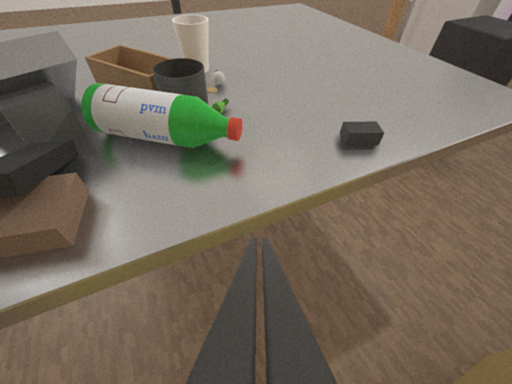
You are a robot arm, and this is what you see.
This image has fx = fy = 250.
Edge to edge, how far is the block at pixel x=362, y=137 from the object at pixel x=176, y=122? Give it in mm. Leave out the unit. 153
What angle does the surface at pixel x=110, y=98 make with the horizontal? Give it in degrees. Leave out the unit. 31
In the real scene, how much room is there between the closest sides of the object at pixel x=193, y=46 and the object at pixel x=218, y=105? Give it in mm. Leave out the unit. 142
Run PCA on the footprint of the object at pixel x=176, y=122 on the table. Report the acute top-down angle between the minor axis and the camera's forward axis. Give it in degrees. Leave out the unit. 14
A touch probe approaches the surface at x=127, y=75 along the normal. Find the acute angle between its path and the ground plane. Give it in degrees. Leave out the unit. 1
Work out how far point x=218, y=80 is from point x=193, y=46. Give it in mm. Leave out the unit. 84
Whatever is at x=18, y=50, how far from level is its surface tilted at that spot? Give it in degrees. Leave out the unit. 51
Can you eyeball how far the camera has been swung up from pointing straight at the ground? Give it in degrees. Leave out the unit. 42
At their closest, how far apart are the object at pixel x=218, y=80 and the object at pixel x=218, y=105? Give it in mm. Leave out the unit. 73
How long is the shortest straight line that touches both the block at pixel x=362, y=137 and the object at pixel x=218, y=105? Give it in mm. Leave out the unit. 193
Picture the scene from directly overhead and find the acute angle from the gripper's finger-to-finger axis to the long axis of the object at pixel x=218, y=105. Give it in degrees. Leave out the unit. 63
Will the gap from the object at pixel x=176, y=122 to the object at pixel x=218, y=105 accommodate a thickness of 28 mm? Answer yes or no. Yes.
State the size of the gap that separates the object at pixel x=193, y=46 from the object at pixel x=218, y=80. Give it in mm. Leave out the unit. 36
